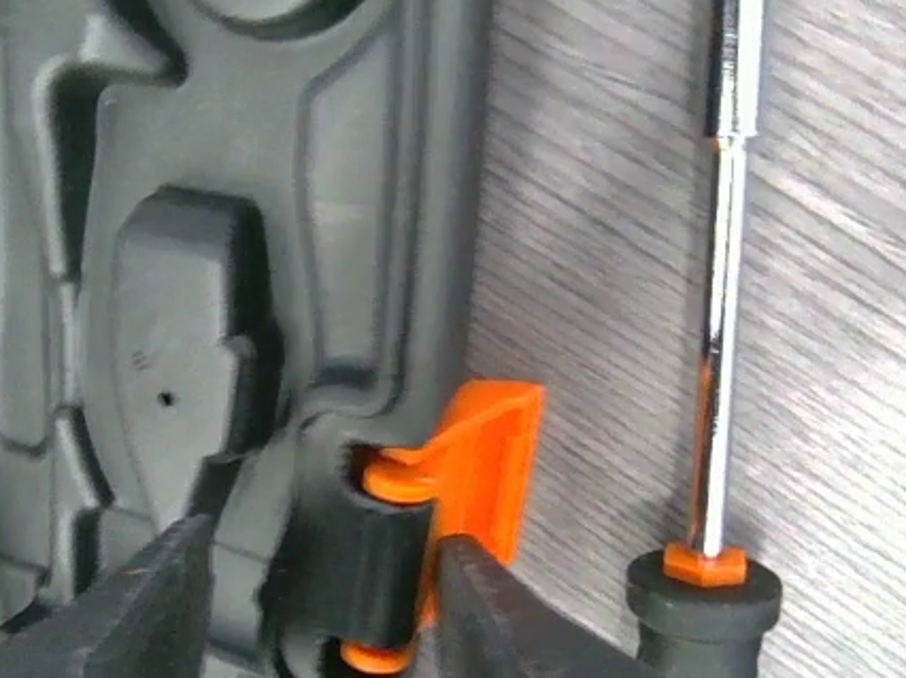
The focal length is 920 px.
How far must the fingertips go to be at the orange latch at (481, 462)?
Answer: 30 millimeters
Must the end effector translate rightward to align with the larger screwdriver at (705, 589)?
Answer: yes
